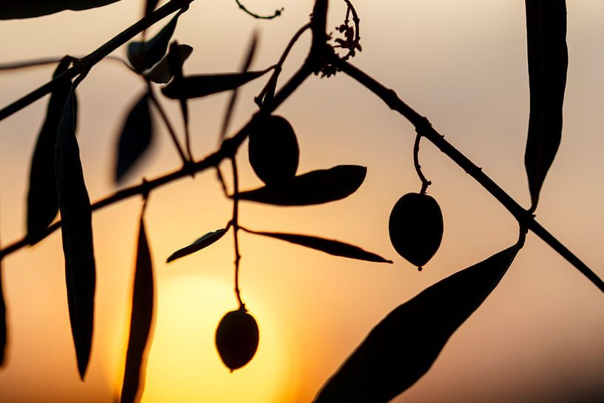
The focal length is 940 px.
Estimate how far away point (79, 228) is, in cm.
20.2
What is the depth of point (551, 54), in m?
0.216
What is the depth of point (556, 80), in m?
0.218
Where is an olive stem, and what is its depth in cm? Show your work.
Location: (236, 230)
Edges: (233, 154), (239, 308)
Span in the image = √((239 − 233)² + (308 − 154)²) = 154 px
True span ≈ 3.8 cm
Depth = focal length × true span / span in the image = 940 × 3.8 / 154 = 23.2 cm
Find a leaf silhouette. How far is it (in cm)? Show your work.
Location: (75, 236)
Edges: (69, 97), (82, 378)
Span in the image = √((82 − 69)² + (378 − 97)²) = 281 px
True span ≈ 6.1 cm
Depth = focal length × true span / span in the image = 940 × 6.1 / 281 = 20.4 cm
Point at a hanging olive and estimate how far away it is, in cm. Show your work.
Location: (416, 228)
Edges: (415, 193), (419, 269)
Span in the image = √((419 − 415)² + (269 − 193)²) = 76 px
True span ≈ 1.8 cm
Depth = focal length × true span / span in the image = 940 × 1.8 / 76 = 22.3 cm
